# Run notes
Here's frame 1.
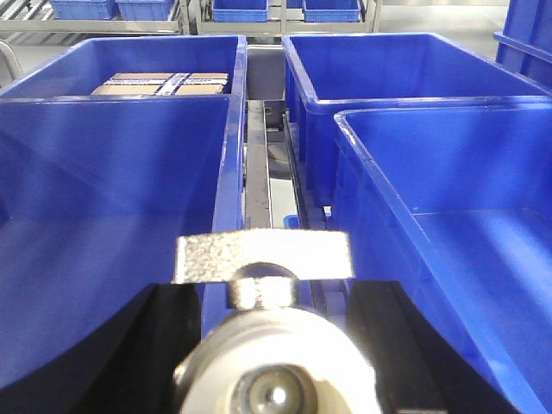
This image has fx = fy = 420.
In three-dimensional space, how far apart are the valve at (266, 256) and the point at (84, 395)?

Roughly 5.3 cm in a straight line.

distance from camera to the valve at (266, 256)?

Maybe 10.9 cm.

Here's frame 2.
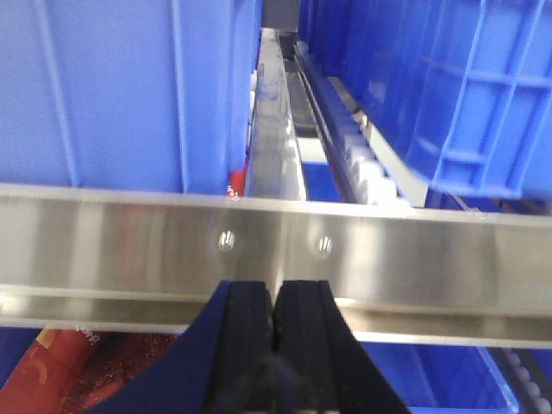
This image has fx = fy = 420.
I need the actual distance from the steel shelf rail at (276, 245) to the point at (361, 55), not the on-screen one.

Straight line: 33.9 cm.

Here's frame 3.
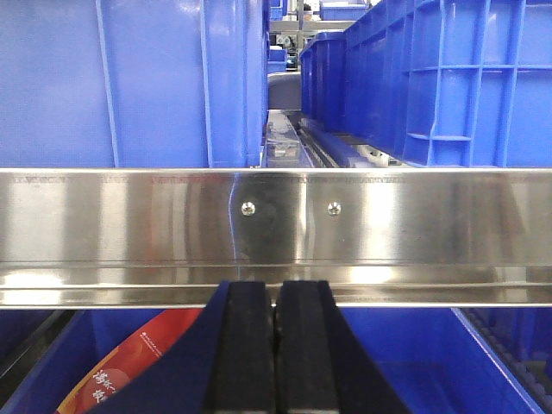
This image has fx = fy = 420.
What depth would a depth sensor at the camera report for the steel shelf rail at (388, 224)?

The camera is 28.7 cm from the steel shelf rail at (388, 224).

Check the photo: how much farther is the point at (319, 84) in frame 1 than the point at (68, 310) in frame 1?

Looks like 47.1 cm.

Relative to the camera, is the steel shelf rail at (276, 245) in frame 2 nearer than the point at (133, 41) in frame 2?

No

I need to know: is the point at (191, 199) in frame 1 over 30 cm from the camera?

Yes

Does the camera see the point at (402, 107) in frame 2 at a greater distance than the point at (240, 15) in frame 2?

Yes

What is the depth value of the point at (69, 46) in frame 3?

27.6 cm, roughly.

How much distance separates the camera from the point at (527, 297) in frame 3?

Around 30.3 cm.

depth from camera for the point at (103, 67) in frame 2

The point at (103, 67) in frame 2 sits about 22.3 cm away.

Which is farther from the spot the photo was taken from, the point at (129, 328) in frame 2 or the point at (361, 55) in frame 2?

The point at (361, 55) in frame 2 is more distant.

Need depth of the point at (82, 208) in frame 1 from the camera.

Looks like 59.9 cm.

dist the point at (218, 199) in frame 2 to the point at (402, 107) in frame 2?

20.2 cm

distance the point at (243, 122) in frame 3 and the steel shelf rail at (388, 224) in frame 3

My estimate is 12.1 cm.

